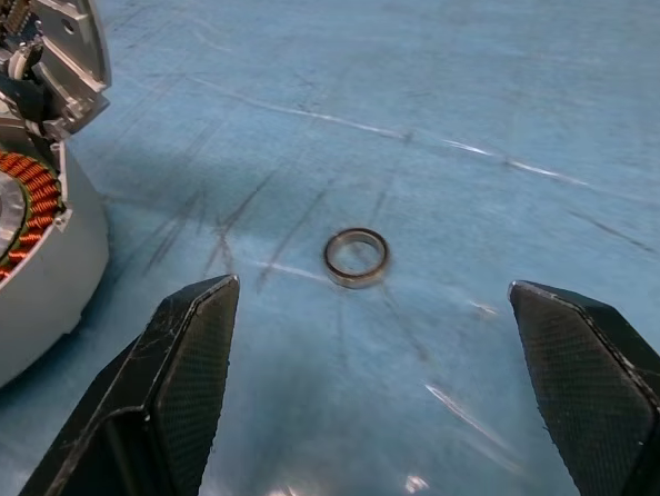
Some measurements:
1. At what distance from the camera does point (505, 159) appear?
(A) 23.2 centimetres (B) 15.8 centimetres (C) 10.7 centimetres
B
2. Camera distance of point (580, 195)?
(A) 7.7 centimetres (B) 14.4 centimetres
B
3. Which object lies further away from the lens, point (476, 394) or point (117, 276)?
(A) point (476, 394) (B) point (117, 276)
B
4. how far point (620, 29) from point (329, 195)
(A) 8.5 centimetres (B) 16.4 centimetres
B
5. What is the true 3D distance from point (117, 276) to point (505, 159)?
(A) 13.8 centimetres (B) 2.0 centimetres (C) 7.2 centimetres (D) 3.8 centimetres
A
